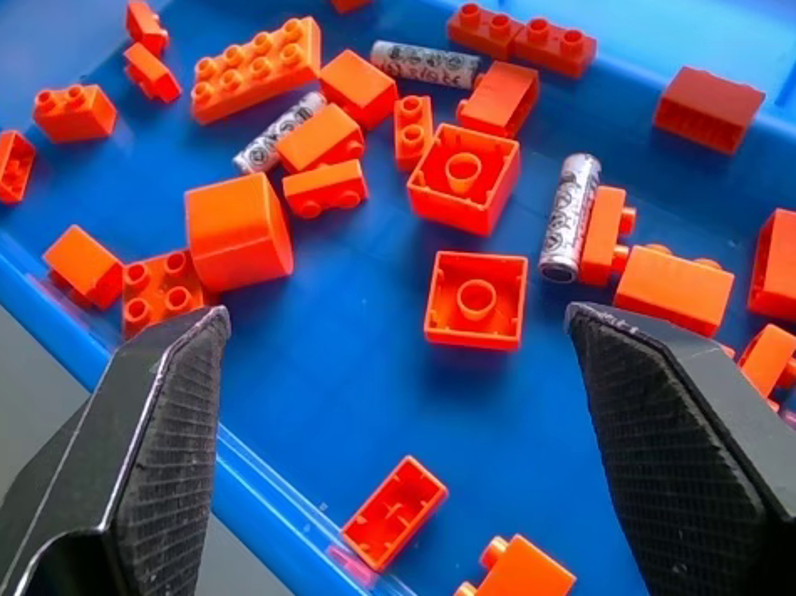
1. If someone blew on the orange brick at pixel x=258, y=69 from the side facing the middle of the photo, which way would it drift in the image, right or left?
Left
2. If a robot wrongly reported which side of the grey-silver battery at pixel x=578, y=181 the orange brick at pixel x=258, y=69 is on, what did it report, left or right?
Right
